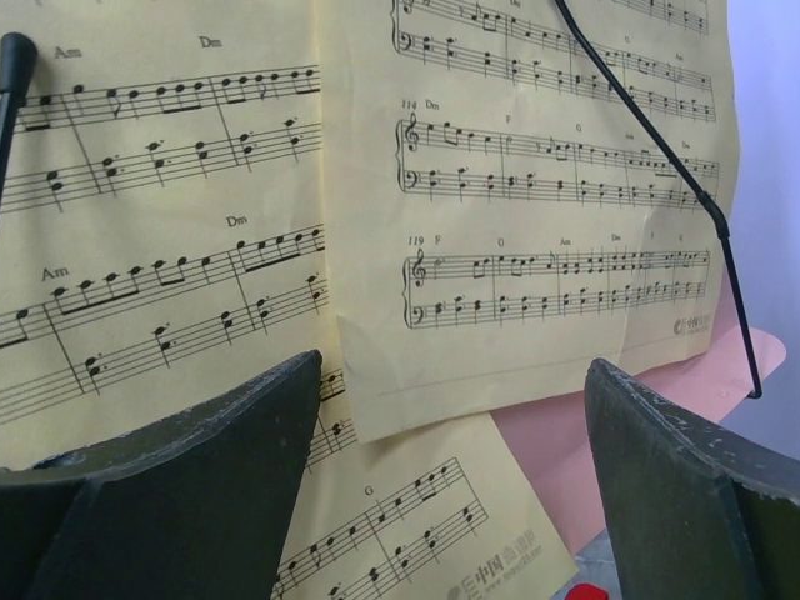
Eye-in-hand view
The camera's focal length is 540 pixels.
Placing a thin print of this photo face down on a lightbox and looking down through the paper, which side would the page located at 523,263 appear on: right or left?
left

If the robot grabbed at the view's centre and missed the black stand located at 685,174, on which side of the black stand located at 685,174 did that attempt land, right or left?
left

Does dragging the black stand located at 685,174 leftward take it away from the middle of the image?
no

